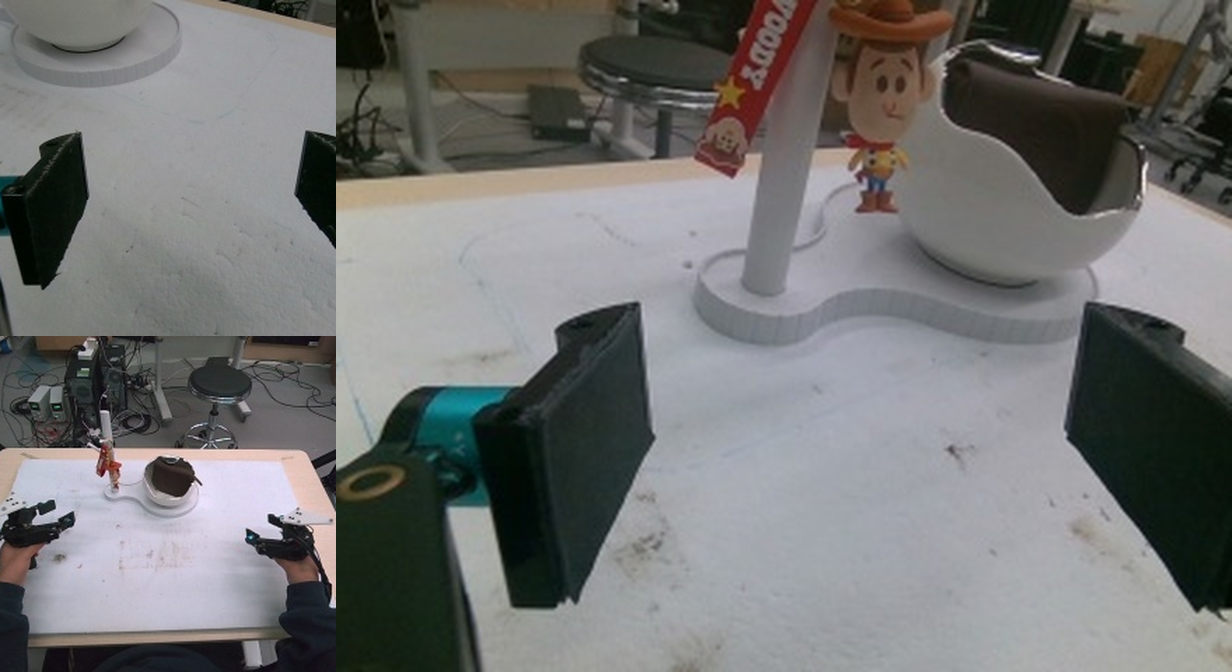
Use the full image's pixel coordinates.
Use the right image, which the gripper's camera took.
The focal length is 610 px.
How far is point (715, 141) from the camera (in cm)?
21.8
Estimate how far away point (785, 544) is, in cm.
18.5
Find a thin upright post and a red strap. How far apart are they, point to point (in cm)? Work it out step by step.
Thin upright post: pixel (790, 155), depth ≈ 24.0 cm
Red strap: pixel (751, 85), depth ≈ 20.8 cm
Offset in the image plane ≈ 1.9 cm
Depth offset = 24.0 - 20.8 = 3.2 cm
Distance = sqrt(offset in the image plane^2 + depth offset^2) = sqrt(1.9^2 + 3.2^2) = 3.7 cm
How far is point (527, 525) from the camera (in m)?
0.071
